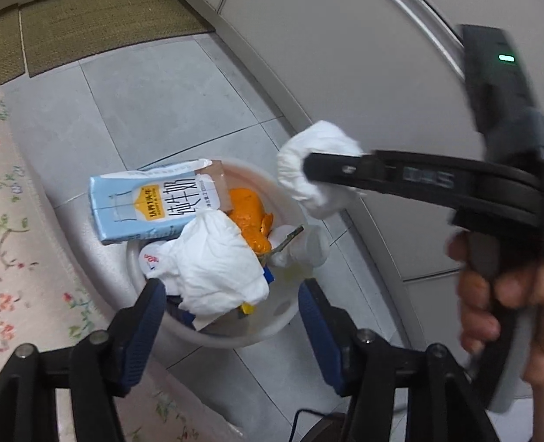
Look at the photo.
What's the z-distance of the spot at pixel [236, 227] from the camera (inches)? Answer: about 7.0 inches
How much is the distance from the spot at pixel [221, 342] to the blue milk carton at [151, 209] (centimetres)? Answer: about 12.5 centimetres
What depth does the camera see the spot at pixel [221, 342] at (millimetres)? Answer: about 210 millimetres
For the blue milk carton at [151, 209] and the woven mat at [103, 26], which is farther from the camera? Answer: the woven mat
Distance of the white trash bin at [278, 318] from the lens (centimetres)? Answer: about 24.7 centimetres
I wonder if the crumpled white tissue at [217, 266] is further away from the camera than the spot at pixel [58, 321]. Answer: yes
